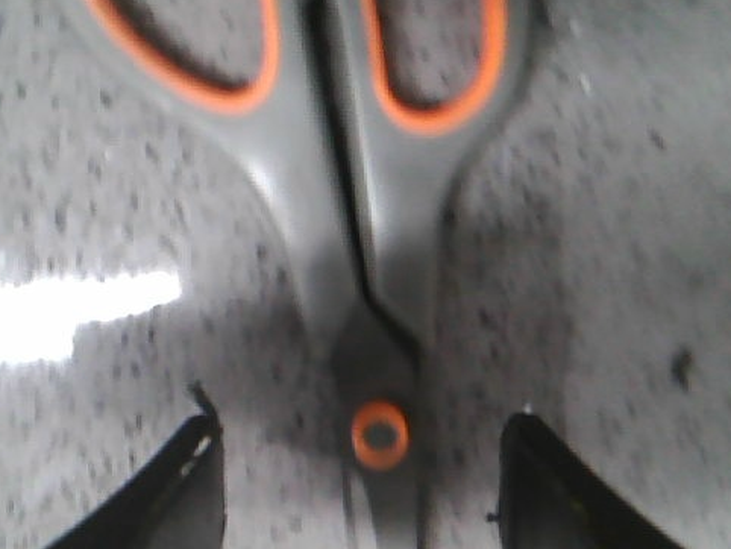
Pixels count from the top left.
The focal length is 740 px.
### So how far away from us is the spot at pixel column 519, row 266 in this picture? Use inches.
It's roughly 5.7 in from the lens.

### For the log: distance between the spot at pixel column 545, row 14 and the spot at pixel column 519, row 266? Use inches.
Just about 1.8 in.

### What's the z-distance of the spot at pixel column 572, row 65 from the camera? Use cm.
About 13.8 cm from the camera.

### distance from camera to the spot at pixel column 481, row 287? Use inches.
5.7 in from the camera.

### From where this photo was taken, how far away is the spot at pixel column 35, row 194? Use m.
I'd say 0.136 m.

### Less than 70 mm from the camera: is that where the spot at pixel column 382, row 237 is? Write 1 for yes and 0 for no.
0

